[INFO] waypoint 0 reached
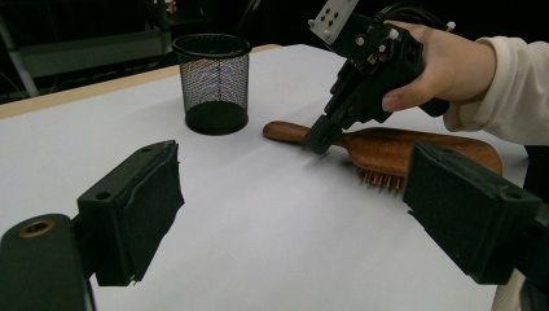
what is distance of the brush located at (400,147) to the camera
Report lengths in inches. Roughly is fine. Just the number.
11
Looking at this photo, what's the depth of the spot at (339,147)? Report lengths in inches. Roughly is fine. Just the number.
13
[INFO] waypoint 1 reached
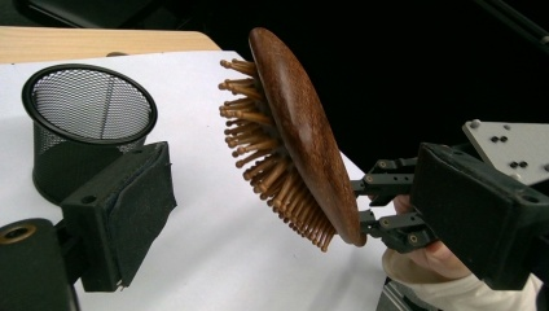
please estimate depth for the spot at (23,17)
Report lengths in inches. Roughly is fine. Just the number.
29
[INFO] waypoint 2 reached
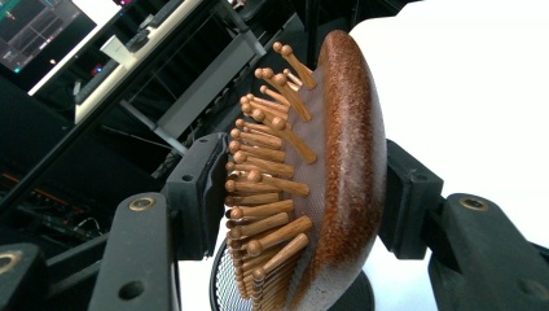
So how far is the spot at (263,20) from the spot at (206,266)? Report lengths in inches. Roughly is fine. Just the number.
84
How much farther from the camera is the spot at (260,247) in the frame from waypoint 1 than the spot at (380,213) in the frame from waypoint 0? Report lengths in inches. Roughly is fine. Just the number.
3
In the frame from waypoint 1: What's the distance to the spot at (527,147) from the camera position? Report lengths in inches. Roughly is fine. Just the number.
7
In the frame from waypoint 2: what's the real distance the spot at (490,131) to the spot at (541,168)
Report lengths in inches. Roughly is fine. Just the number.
2
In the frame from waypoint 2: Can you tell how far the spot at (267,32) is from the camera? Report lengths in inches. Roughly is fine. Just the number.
86
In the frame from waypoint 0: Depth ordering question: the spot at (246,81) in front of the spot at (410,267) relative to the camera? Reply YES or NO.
NO
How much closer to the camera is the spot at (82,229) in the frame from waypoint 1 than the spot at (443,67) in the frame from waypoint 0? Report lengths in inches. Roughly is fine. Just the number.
7
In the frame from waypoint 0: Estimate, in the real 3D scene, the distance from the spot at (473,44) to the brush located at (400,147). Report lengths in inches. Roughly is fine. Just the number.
4
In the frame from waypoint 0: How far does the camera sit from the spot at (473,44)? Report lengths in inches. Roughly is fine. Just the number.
10
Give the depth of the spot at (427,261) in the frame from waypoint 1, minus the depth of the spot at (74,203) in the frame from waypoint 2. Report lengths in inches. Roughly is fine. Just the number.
-52
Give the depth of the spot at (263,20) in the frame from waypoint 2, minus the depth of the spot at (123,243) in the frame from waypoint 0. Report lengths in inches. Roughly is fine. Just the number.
82
